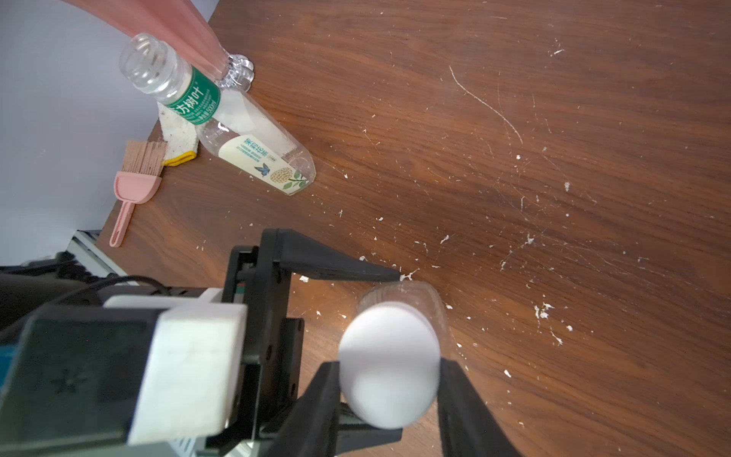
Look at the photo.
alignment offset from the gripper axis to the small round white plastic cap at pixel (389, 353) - 0.4 cm right, 0.3 cm up
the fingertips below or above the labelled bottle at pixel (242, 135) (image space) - below
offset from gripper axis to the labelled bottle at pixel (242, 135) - 14.1 cm left, 5.2 cm up
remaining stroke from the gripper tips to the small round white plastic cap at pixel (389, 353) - 0.7 cm
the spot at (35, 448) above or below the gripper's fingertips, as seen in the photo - below
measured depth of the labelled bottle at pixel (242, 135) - 26.0 cm
